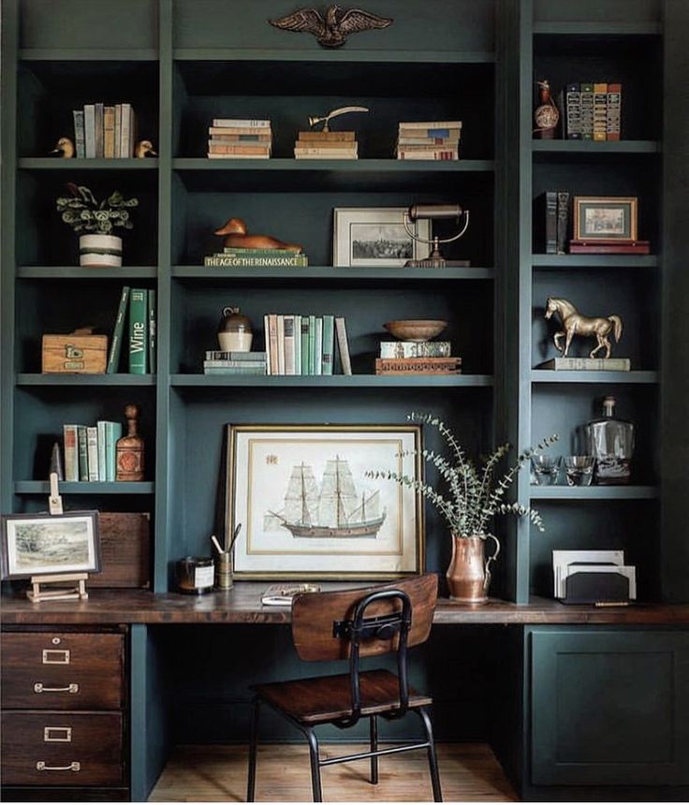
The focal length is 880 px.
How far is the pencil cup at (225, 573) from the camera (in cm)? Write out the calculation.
Opposite edges: (224, 552), (224, 591)
Physical size ≈ 14.1 cm
Size in pixels = 591 − 552 = 39 px
Depth = focal length × physical size / size in pixels = 880 × 14.1 / 39 = 318.2 cm
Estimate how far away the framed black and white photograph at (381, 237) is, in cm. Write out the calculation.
Opposite edges: (332, 237), (431, 237)
Physical size ≈ 37.6 cm
Size in pixels = 431 − 332 = 99 px
Depth = focal length × physical size / size in pixels = 880 × 37.6 / 99 = 334.2 cm
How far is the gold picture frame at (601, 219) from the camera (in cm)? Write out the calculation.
Opposite edges: (572, 220), (637, 220)
Physical size ≈ 23.0 cm
Size in pixels = 637 − 572 = 65 px
Depth = focal length × physical size / size in pixels = 880 × 23.0 / 65 = 311.4 cm
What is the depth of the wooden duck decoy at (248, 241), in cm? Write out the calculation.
Opposite edges: (223, 240), (301, 246)
Physical size ≈ 28.4 cm
Size in pixels = √((301 − 223)² + (246 − 240)²) = 78 px
Depth = focal length × physical size / size in pixels = 880 × 28.4 / 78 = 320.4 cm
